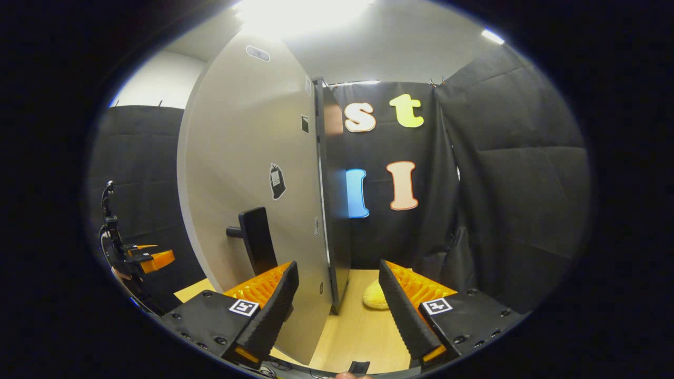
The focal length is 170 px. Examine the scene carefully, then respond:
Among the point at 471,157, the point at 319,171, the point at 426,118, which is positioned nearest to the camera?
the point at 319,171

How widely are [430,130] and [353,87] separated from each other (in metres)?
0.538

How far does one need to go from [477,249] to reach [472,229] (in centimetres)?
11.0

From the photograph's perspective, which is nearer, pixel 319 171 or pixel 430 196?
pixel 319 171

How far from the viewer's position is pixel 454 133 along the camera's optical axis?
2.118 ft

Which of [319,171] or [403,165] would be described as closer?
[319,171]

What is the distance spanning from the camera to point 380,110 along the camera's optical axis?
2.686 feet

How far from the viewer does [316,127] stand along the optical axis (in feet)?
1.167

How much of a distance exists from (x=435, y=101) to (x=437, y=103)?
2.4 centimetres

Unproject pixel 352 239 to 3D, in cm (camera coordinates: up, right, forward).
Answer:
(-28.5, 7.4, 89.4)

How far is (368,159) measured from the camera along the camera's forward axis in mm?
851

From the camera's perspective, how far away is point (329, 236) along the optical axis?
0.392 metres

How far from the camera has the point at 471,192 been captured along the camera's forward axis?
1.908ft

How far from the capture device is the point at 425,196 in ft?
2.668

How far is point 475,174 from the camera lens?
54.4 cm

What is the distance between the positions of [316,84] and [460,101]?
0.691 metres

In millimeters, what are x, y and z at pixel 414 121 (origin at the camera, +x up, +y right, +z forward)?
(455, 418, 785)
